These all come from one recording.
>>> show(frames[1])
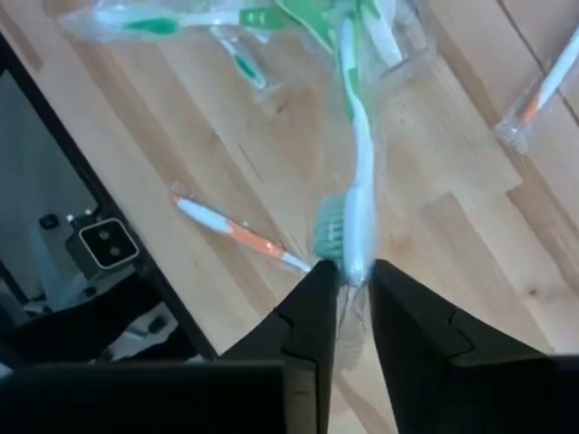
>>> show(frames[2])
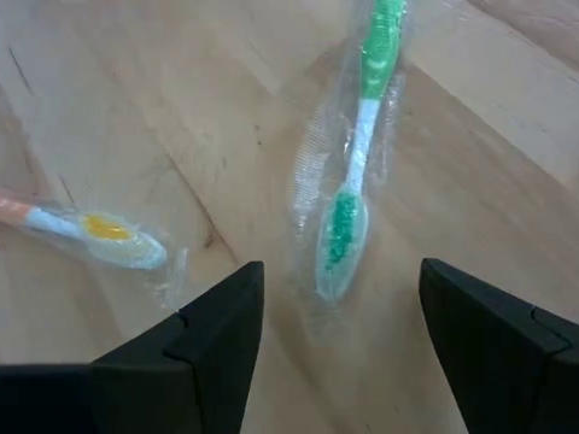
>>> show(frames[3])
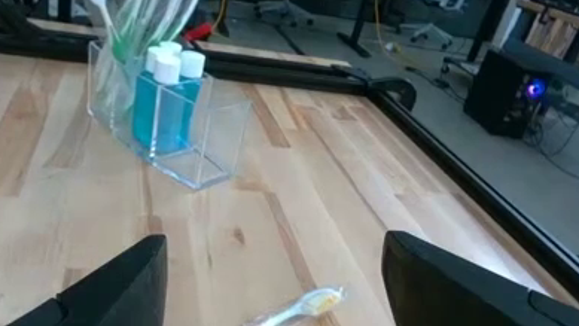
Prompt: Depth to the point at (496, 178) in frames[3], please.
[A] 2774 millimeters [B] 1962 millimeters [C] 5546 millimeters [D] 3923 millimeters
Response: A

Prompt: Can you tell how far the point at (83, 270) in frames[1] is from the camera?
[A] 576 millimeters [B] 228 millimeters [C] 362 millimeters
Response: C

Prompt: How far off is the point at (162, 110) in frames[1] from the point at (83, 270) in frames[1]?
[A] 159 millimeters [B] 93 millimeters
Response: A

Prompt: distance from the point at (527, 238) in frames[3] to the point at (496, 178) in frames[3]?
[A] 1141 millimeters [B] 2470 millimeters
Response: B

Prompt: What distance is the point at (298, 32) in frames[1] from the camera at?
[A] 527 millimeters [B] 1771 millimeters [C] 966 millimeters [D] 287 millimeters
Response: D

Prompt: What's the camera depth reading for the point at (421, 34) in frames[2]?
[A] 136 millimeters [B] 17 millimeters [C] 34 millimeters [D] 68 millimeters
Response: A

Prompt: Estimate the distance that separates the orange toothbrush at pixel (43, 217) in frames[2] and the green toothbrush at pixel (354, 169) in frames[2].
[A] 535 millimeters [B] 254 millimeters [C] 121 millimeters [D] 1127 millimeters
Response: C

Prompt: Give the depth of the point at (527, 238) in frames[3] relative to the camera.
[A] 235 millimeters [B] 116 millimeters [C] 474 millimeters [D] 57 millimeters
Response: C

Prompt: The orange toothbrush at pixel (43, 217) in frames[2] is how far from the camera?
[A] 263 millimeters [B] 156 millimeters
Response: B

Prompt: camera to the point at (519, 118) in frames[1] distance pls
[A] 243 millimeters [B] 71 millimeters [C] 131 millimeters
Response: A

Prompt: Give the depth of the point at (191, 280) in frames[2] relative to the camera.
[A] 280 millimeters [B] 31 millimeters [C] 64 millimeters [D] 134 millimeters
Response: D

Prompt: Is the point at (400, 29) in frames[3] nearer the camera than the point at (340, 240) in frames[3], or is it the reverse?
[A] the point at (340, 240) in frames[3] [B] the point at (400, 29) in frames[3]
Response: A

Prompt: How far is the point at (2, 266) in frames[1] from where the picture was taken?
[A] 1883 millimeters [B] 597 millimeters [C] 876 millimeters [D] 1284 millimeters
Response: A

